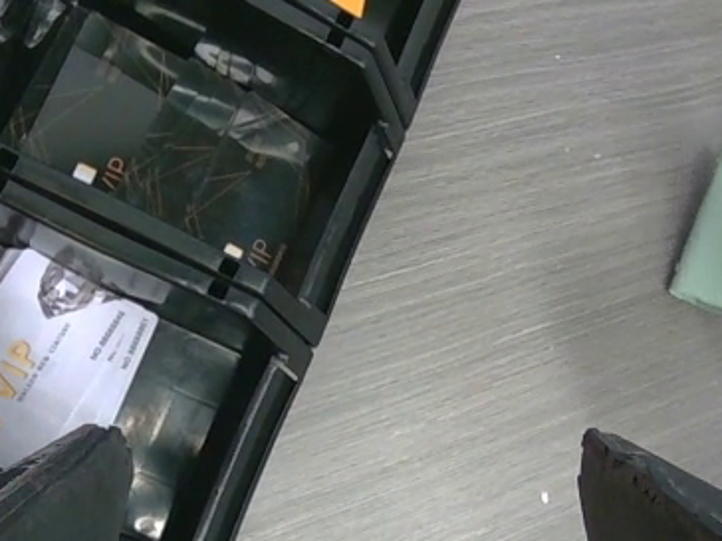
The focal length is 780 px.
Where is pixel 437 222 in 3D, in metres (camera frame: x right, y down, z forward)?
(0.042, -0.025, 0.431)

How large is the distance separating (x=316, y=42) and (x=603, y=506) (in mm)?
261

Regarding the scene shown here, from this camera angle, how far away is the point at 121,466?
0.145 meters

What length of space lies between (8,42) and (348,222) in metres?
0.157

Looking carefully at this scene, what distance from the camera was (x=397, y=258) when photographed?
16.49 inches

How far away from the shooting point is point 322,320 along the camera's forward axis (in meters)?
0.354

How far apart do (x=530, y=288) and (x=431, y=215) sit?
0.235ft

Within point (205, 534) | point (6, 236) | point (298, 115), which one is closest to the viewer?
point (205, 534)

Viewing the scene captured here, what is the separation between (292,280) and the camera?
0.361 m

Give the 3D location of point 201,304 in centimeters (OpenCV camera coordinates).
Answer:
(-6.5, 1.4, 31.6)

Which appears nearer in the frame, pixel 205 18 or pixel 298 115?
pixel 205 18

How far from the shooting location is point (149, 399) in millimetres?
356

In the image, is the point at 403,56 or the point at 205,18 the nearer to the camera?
the point at 205,18

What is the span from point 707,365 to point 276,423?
11.22 inches

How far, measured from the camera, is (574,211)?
46.3cm

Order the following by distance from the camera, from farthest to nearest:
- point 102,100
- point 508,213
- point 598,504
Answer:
point 508,213 > point 102,100 > point 598,504

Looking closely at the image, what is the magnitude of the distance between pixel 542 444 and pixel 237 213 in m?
0.209

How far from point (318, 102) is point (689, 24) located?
282 mm

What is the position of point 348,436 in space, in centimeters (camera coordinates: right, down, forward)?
(-0.7, 8.5, 39.1)

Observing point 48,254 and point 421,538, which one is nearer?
point 48,254

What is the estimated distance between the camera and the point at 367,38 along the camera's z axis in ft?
1.135

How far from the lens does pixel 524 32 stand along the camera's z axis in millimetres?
474

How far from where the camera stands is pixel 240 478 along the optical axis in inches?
13.06
